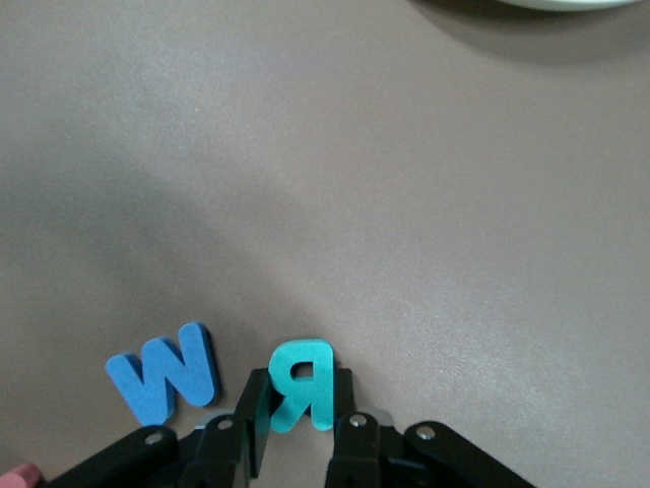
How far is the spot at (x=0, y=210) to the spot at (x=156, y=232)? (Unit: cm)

around 6.4 cm

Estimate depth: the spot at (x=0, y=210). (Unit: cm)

around 15.9 cm

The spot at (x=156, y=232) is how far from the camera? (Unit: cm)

around 16.2 cm

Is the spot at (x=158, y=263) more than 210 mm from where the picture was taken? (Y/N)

N

